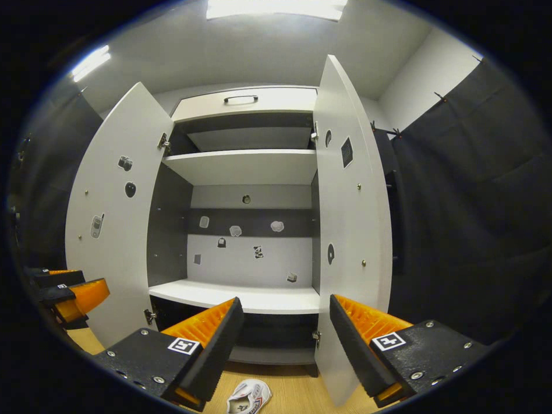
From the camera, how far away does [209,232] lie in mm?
712

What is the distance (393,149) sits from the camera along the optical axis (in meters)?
0.991

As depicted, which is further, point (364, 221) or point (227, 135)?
point (227, 135)

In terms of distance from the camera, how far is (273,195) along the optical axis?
74.9 cm

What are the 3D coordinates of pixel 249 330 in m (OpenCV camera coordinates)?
(-0.101, 0.507, 0.531)

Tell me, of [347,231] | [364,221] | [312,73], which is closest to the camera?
[364,221]

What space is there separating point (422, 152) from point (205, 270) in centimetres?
125.2

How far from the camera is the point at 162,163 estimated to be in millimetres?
498

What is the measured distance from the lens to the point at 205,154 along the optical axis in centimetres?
49.7

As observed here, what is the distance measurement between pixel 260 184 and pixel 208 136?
0.311 metres

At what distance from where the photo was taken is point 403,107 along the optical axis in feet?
3.965

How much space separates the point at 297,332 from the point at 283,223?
482mm

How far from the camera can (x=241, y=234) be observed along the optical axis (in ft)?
2.324

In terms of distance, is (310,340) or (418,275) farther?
(418,275)

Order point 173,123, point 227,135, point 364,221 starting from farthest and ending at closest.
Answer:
point 227,135 > point 173,123 > point 364,221

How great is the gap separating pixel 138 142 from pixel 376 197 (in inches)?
20.79

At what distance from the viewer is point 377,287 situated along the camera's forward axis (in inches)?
5.52

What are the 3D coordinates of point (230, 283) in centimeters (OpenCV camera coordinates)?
(-17.8, 33.9, 65.4)

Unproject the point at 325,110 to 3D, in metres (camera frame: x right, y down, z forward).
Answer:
(0.106, -0.243, 0.350)

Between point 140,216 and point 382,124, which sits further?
point 382,124

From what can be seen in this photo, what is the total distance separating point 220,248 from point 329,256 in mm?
498

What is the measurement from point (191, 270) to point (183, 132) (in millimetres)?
617

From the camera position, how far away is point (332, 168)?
31.8 centimetres
